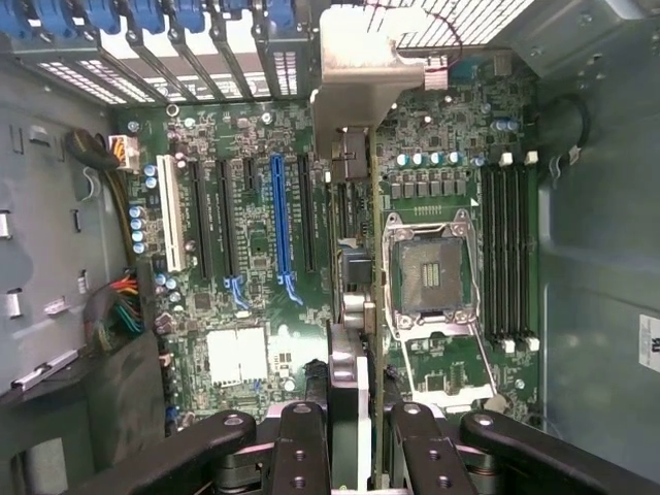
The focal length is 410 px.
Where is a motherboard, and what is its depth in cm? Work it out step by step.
Location: (260, 242)
Endpoints: (137, 252), (534, 236)
Size in pixels = sqrt((534 - 137)**2 + (252 - 236)**2) = 397 px
Actual size ~ 31.4 cm
Depth = focal length * actual size / size in pixels = 410 * 31.4 / 397 = 32.4 cm
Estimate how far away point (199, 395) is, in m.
0.326
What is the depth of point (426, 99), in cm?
31.3
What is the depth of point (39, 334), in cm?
21.0
